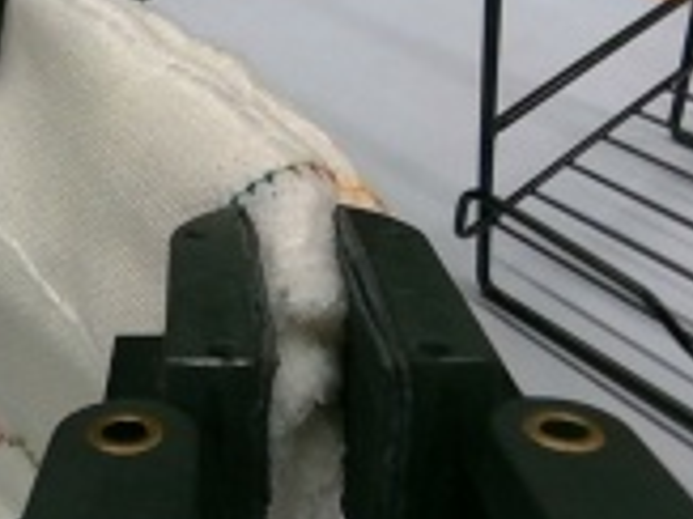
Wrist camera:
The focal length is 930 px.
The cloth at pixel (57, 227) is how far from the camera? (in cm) 15 centimeters
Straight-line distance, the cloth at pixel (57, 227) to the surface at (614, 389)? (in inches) 7 inches
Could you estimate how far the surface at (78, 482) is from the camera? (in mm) 61 millimeters
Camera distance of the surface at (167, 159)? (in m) 0.12 meters
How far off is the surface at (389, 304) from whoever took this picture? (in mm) 85 millimeters
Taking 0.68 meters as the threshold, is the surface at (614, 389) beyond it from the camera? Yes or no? no
